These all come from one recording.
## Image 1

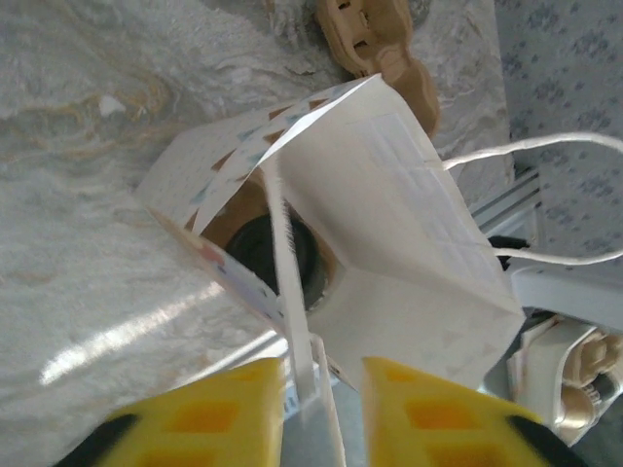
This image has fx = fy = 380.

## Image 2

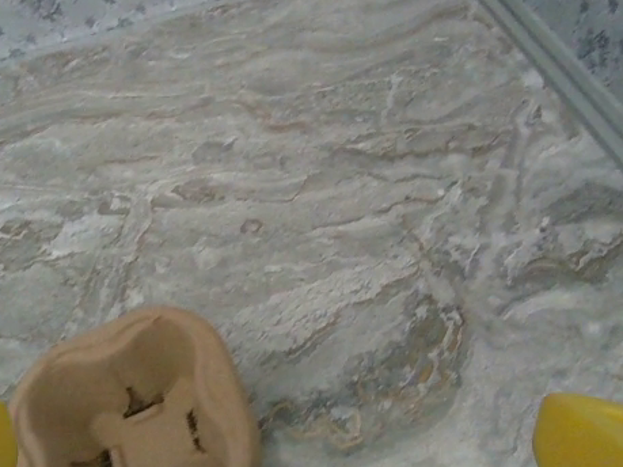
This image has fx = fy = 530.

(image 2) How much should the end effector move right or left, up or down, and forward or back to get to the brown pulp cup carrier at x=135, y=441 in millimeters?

The fingertips need to go 66 millimetres to the left, 136 millimetres down and 119 millimetres forward.

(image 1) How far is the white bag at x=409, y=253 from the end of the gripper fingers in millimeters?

Around 236 millimetres to the white bag at x=409, y=253.

